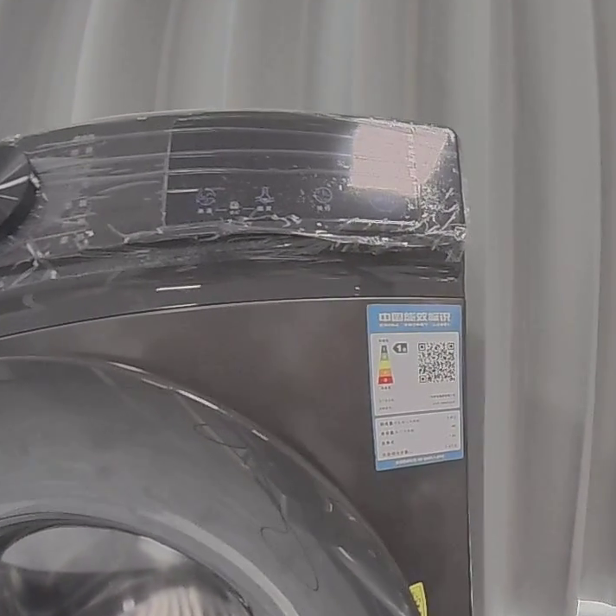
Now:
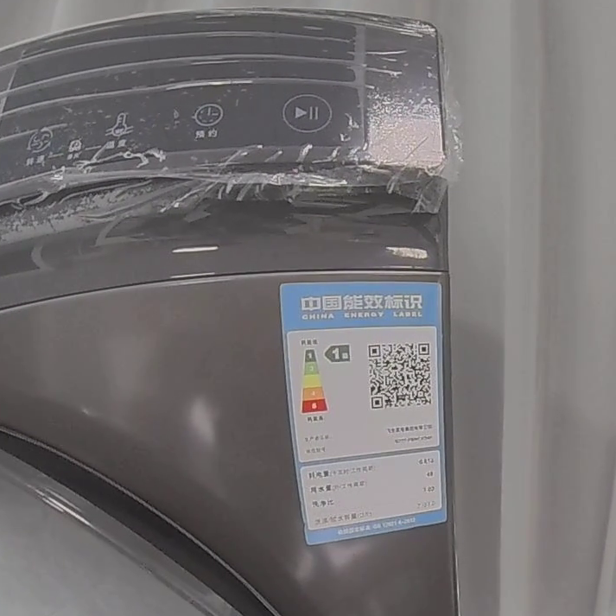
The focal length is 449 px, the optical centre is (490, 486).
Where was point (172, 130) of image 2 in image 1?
[301, 203]
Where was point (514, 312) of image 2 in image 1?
[491, 317]
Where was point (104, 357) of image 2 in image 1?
[253, 344]
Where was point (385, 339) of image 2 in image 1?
[428, 339]
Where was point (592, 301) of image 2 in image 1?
[557, 307]
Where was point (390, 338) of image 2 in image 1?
[431, 339]
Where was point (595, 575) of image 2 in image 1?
[565, 546]
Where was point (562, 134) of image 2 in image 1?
[531, 161]
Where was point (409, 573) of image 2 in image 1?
[440, 497]
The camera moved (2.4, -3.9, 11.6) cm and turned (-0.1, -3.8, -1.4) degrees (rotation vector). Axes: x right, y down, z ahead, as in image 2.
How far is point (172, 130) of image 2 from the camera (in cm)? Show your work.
Match in image 1: (301, 203)
Lens distortion: too large to triangulate
Depth by eye ≈ 11.5 cm
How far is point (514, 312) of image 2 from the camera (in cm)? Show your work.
Match in image 1: (491, 317)
Lens distortion: too large to triangulate
Depth by eye ≈ 64.1 cm
